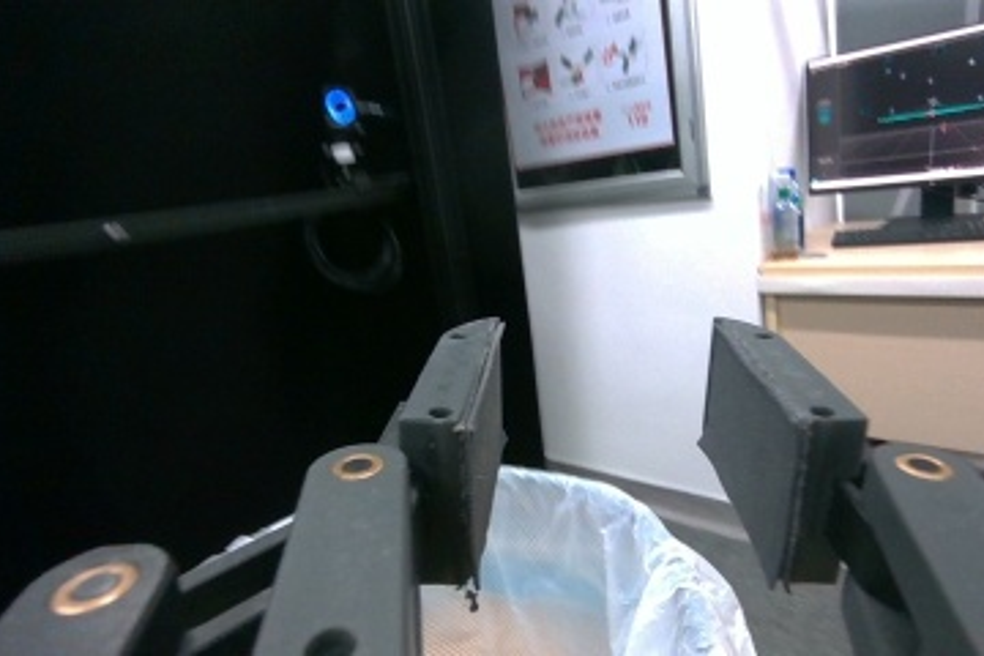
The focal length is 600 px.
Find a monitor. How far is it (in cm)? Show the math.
Location: (958, 107)
Edges: (944, 34), (976, 181)
Span in pixels = sqrt((976 - 944)^2 + (181 - 34)^2) = 150 px
True span: about 34.8 cm
Depth = focal length * true span / span in pixels = 600 * 34.8 / 150 = 139.2 cm
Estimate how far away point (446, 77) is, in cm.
142.7
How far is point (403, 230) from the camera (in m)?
1.538
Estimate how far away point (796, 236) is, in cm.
139.5
